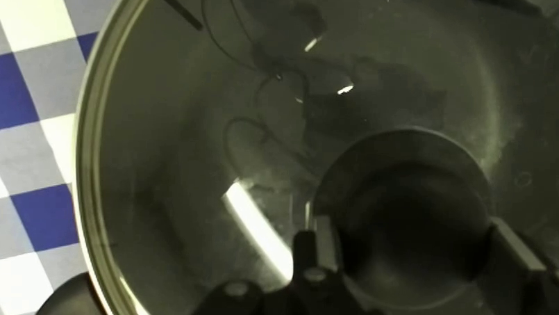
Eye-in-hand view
Pixel 444,256 is how far from the camera?
148 mm
Depth estimate for pixel 248,193, please.
210 mm
How far is pixel 184,108 from where the picture was taken?
209 mm
i need the depth for pixel 186,67
206 mm
Report the depth value at pixel 313,83.
203 mm
Where along the depth axis is pixel 175,102, counting from the camera?
209 mm
I'd like the distance from the camera to pixel 132,237.
214 mm
